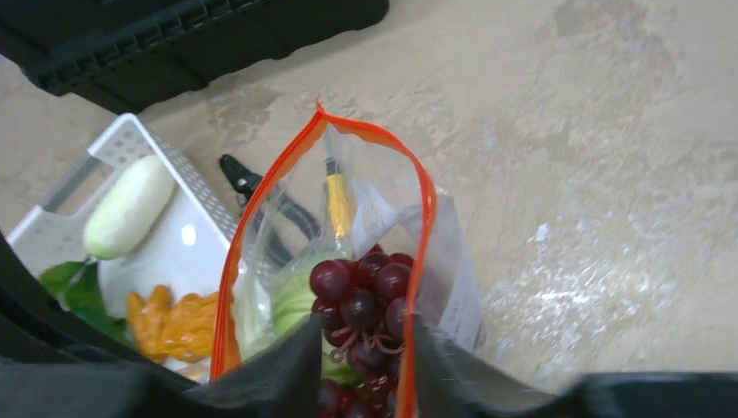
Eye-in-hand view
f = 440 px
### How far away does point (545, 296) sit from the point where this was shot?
345 millimeters

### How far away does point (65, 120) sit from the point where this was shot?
632 millimeters

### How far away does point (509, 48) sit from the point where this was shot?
420 millimeters

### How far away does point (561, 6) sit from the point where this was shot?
415 millimeters

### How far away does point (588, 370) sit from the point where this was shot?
320 millimeters

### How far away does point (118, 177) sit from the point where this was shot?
482 millimeters

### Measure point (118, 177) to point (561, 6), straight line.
493 millimeters

